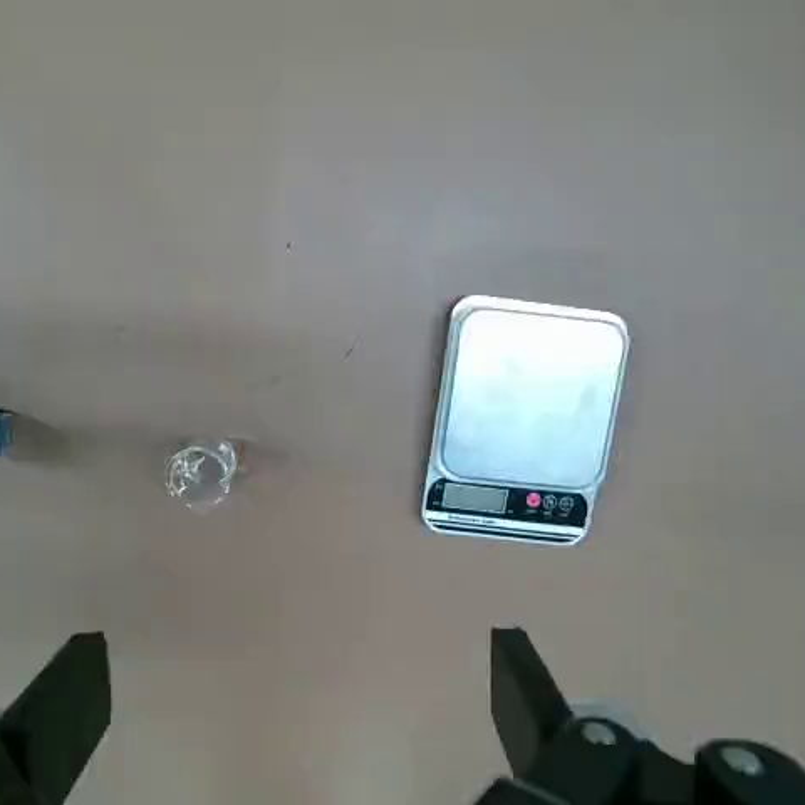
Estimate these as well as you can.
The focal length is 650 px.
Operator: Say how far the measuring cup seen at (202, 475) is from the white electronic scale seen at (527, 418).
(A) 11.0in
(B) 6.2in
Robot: A
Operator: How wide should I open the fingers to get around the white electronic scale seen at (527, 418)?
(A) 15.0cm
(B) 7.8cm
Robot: A
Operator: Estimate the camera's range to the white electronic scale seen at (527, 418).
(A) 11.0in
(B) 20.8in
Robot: B
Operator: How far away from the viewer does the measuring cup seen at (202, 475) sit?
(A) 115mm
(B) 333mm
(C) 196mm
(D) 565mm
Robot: D
